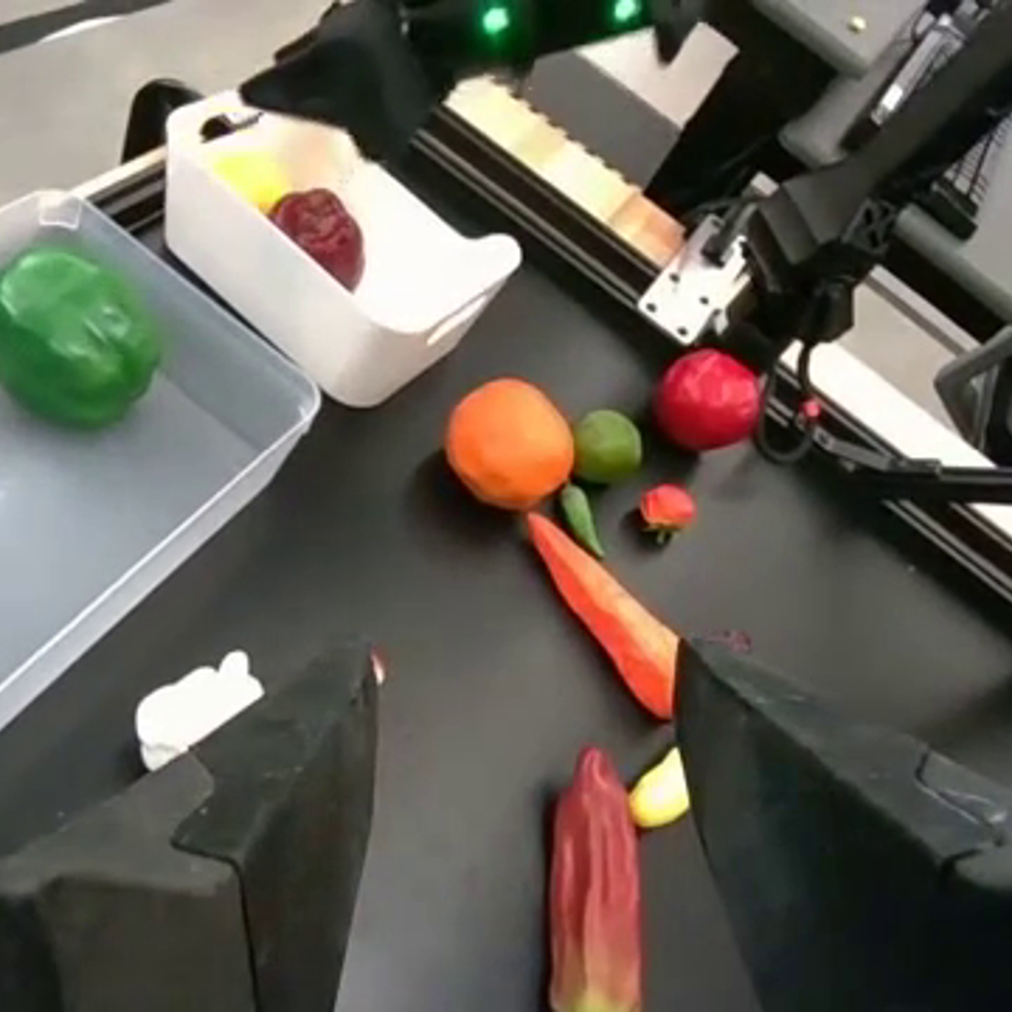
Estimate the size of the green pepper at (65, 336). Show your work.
Actual size ≈ 7.8 cm
Edges: (10, 392), (123, 279)
Apparent size = √((123 - 10)² + (392 - 279)²) = 160 px
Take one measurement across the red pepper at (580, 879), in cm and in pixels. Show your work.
Actual size ≈ 4.1 cm
Edges: (549, 879), (636, 879)
Apparent size = 636 - 549 = 87 px
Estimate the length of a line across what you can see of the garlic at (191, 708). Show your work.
Actual size ≈ 5.2 cm
Edges: (140, 738), (249, 676)
Apparent size = √((249 - 140)² + (738 - 676)²) = 125 px
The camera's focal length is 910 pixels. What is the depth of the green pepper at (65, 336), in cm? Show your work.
Distance from the camera = focal length · actual size / apparent size = 910 · 7.8 / 160 = 44.4 cm
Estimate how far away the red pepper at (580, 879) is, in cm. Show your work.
Distance from the camera = focal length · actual size / apparent size = 910 · 4.1 / 87 = 42.9 cm
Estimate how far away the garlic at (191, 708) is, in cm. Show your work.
Distance from the camera = focal length · actual size / apparent size = 910 · 5.2 / 125 = 37.9 cm
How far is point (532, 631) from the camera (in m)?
0.522
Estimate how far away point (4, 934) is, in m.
0.035
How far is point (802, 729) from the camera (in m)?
0.079
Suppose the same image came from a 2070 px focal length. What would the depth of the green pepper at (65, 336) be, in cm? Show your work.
Distance from the camera = focal length · actual size / apparent size = 2070 · 7.8 / 160 = 100.9 cm
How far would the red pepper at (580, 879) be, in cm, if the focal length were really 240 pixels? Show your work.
Distance from the camera = focal length · actual size / apparent size = 240 · 4.1 / 87 = 11.3 cm
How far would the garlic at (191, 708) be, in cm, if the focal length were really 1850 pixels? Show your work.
Distance from the camera = focal length · actual size / apparent size = 1850 · 5.2 / 125 = 77.0 cm
